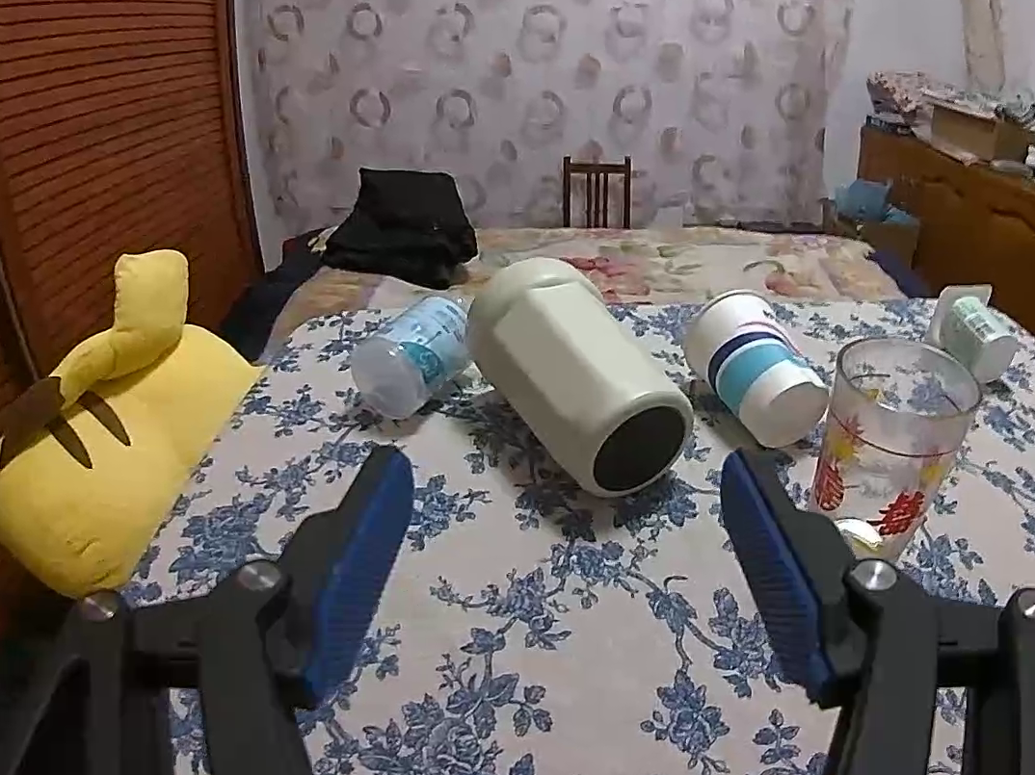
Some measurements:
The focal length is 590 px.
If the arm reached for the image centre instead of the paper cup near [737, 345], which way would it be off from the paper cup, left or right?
left
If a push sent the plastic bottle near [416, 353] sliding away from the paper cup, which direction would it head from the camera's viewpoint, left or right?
left
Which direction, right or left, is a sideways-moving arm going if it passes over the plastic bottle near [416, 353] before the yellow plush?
left
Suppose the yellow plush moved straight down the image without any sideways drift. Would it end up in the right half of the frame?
no
